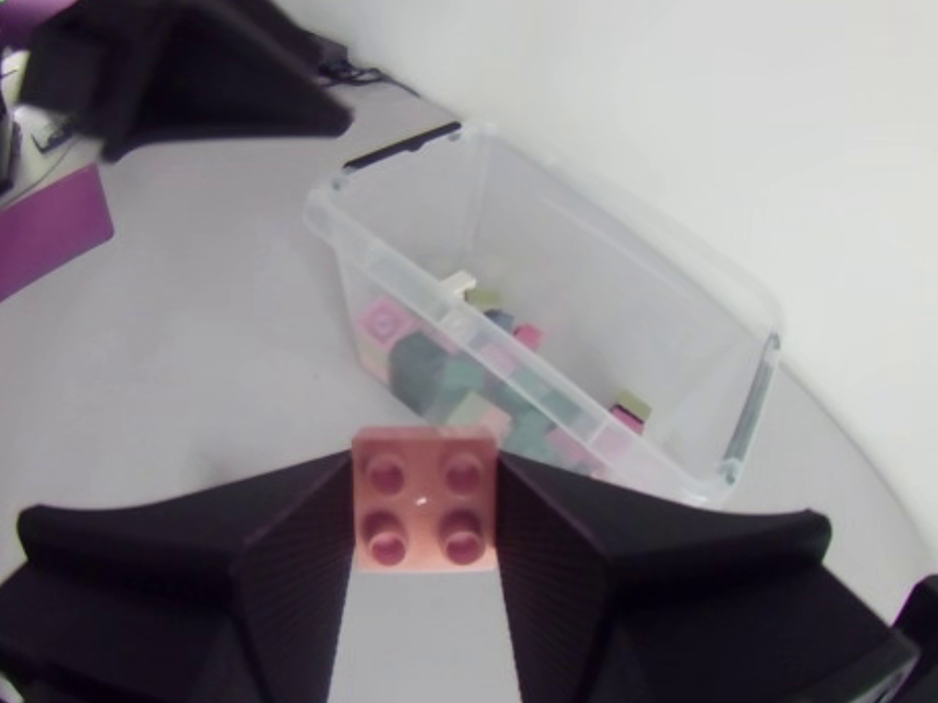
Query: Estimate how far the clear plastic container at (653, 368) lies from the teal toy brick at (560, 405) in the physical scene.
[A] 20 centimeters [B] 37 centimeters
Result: A
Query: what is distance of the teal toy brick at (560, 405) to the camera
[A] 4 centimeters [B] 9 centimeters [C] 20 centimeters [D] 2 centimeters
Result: C
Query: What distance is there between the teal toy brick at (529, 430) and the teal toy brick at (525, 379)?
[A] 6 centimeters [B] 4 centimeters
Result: A
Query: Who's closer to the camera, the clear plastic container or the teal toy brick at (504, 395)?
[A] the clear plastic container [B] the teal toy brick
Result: B
